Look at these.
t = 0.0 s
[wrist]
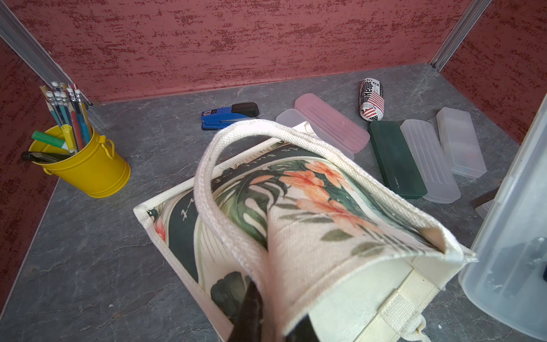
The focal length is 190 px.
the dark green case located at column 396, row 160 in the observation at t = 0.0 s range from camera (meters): 0.44
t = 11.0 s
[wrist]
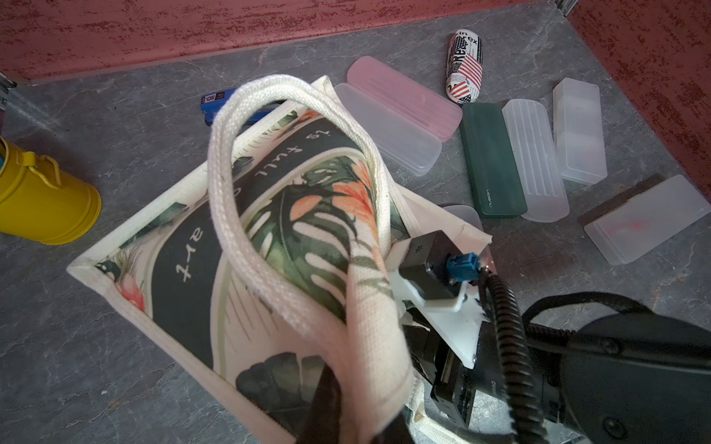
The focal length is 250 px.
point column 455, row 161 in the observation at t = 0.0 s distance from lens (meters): 0.44
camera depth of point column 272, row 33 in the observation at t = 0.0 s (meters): 0.53
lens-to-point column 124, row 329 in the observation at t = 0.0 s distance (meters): 0.29
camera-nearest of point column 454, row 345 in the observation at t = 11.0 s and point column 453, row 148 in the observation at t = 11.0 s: point column 454, row 345 in the observation at t = 11.0 s
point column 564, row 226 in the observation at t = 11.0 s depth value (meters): 0.40
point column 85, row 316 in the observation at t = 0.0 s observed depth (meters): 0.30
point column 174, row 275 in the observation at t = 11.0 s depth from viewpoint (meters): 0.15
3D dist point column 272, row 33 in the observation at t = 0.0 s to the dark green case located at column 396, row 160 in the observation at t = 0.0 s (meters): 0.44
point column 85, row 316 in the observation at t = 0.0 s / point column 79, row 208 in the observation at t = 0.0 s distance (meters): 0.19
